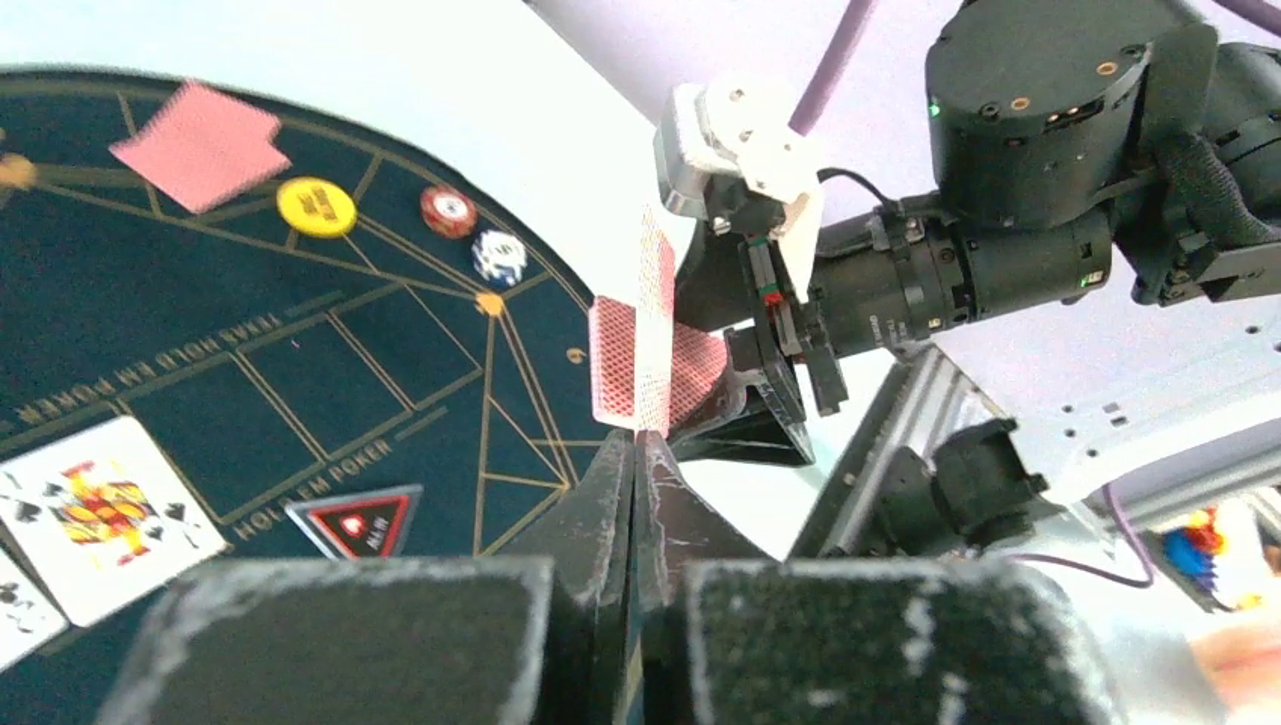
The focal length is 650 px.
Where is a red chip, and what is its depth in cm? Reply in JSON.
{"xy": [446, 207], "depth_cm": 52.0}
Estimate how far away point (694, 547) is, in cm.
8.1
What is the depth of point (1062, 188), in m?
0.20
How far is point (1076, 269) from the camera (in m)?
0.24
